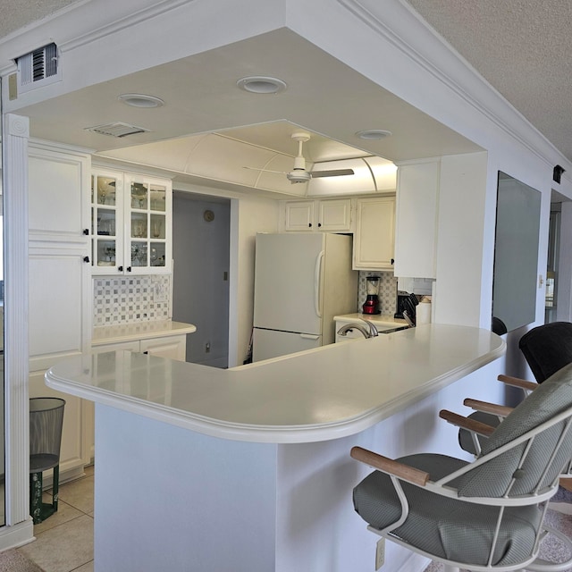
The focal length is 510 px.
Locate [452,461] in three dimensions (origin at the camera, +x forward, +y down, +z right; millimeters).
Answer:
(1761, 608, 577)

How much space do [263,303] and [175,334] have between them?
129 cm

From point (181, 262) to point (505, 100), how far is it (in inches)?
156

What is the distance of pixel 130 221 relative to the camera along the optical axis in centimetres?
378

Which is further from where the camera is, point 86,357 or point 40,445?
point 40,445

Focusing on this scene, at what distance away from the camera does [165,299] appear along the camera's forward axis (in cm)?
450

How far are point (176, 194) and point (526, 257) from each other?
343cm

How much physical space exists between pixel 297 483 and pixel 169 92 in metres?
1.47

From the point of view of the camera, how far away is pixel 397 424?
2.08 metres

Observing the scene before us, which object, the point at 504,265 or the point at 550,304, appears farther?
the point at 550,304

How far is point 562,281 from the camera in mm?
5438

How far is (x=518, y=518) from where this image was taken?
1384mm

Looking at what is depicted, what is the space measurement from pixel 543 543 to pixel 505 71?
232 cm

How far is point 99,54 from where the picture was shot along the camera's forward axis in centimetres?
185

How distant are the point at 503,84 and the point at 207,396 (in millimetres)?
2175

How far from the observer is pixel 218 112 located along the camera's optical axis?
2152mm

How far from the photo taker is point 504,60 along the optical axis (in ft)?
7.38

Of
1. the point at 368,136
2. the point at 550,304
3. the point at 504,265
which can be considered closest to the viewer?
the point at 368,136

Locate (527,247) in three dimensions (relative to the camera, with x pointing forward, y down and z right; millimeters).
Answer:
(3789, -290, 1800)

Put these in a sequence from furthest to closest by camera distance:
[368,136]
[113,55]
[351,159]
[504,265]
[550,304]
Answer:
[550,304] → [351,159] → [504,265] → [368,136] → [113,55]

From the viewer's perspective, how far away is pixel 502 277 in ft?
10.7

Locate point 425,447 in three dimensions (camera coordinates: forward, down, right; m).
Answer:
(2.35, 0.74, 0.65)

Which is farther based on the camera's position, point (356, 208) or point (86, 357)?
point (356, 208)
